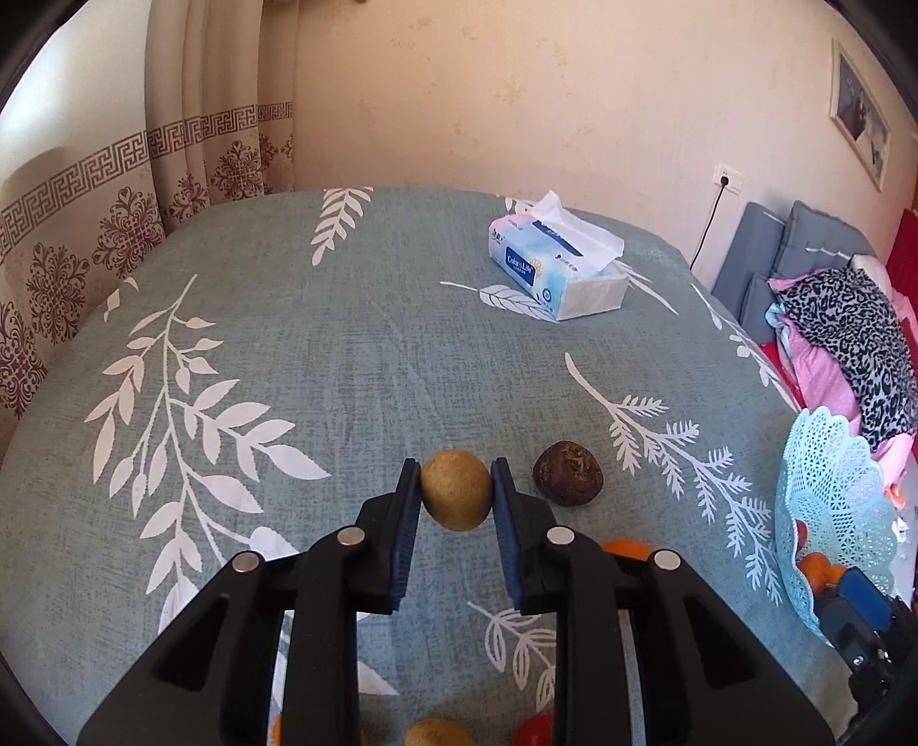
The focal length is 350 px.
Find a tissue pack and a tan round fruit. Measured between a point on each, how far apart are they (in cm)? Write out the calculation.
Tissue pack: pixel (572, 278), depth ~ 27.2 cm
Tan round fruit: pixel (454, 477), depth ~ 11.5 cm
Offset in the image plane ~ 15.1 cm
Depth offset = 27.2 - 11.5 = 15.7 cm
Straight-line distance = sqrt(offset in the image plane**2 + depth offset**2) = sqrt(15.1**2 + 15.7**2) = 21.8 cm
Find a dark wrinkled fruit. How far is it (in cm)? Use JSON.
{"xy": [566, 472], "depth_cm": 17.9}
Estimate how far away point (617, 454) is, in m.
0.213
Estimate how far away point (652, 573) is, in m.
0.063
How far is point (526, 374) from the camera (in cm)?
25.2
